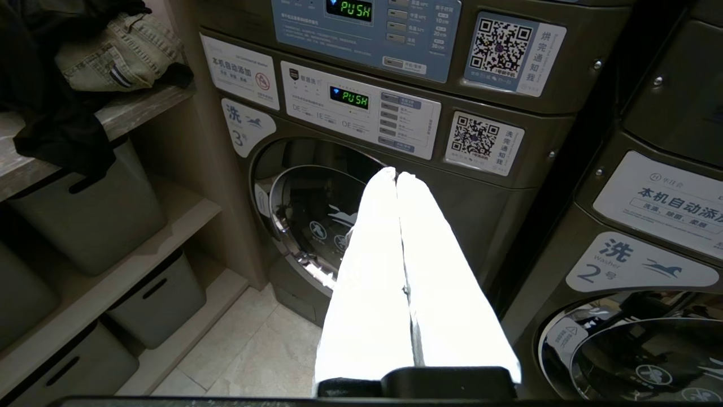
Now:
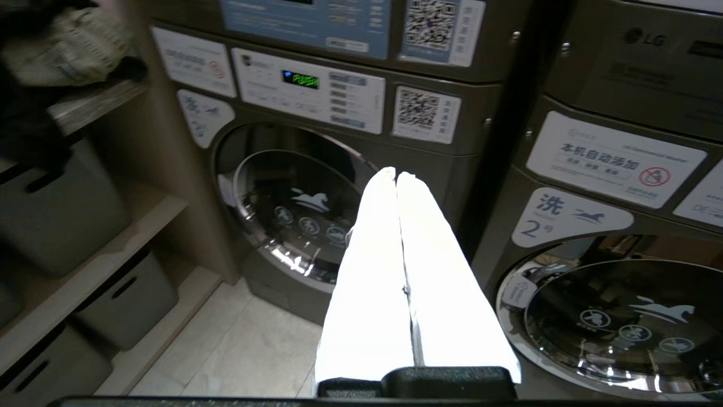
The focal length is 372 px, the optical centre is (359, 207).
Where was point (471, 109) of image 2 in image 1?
[535, 141]
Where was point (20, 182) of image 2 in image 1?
[62, 184]
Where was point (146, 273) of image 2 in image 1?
[176, 274]
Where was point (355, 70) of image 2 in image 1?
[409, 92]
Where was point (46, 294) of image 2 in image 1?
[81, 291]
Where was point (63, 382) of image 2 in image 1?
[91, 377]
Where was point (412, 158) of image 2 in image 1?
[462, 187]
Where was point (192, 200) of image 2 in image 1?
[227, 206]
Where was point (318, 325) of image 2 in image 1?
hidden
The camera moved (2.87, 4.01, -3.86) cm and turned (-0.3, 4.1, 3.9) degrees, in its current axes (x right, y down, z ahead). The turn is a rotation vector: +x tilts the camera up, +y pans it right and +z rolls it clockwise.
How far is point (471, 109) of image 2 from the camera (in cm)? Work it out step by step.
Match in image 1: (535, 141)
Lens distortion: small
Corrected for the turn = (535, 141) rotated by (0.3, -4.1, -3.9) degrees = (499, 130)
Shift in x = 499 - 471 = 28 px
Pixels from centre = 499 - 359 = 140 px
Depth = (focal length * move right - pixels from centre * move ahead) / shift = (372 * 2.87 - 140 * (-3.86)) / 28 = (1067.64 - (-540.4)) / 28 = 1608.04 / 28 = 57.4 cm
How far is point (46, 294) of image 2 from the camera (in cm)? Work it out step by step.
Match in image 1: (81, 291)
Lens distortion: small
Corrected for the turn = (81, 291) rotated by (0.3, -4.1, -3.9) degrees = (44, 315)
Shift in y = 315 - 294 = 21 px
Pixels from centre = 315 - 207 = 108 px
Depth = (focal length * move down - pixels from centre * move ahead) / shift = (372 * 4.01 - 108 * (-3.86)) / 21 = (1491.72 - (-416.88)) / 21 = 1908.6 / 21 = 90.9 cm
